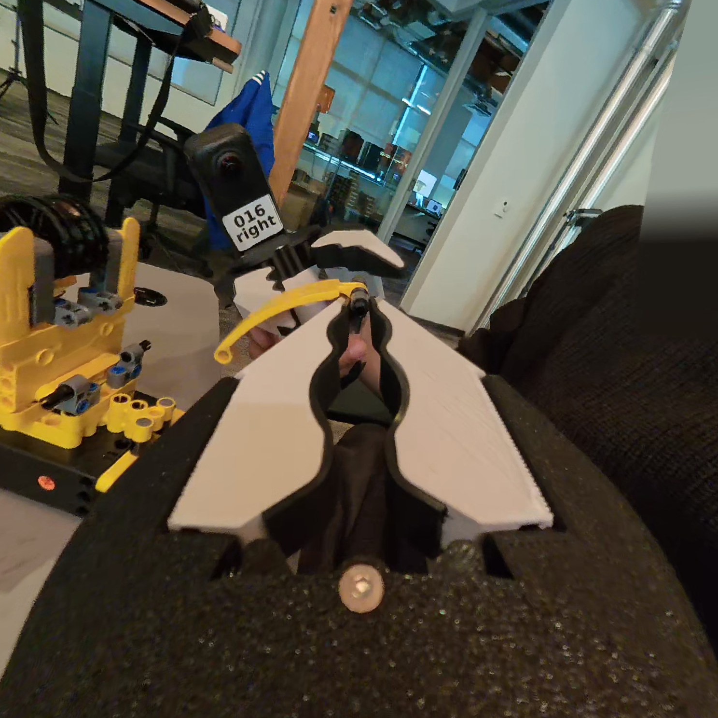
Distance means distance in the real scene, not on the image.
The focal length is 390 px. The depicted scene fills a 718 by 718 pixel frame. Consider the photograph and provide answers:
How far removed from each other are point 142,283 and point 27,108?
520.4 cm

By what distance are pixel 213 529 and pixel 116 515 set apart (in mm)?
17

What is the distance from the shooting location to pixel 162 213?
2.856 meters

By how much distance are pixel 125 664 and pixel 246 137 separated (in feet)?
0.907

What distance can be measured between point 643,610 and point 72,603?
7.9 centimetres

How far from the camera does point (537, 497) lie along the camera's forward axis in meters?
0.069

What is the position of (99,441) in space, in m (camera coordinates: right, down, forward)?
(-0.111, 0.034, 0.169)

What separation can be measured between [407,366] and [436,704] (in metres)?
0.066

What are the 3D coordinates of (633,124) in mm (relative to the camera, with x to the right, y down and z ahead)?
(1597, -1374, 2173)

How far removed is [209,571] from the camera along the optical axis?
2.33 inches

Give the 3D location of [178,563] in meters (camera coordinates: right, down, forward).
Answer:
(-0.027, 0.030, 0.060)

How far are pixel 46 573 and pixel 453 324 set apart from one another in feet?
10.625

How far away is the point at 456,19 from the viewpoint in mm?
3437

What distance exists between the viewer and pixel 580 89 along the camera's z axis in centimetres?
246.2

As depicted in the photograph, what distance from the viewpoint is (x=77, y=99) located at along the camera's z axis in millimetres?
1153

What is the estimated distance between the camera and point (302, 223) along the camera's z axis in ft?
13.834

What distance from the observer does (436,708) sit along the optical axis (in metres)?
0.044

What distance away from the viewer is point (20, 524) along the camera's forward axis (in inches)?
6.29
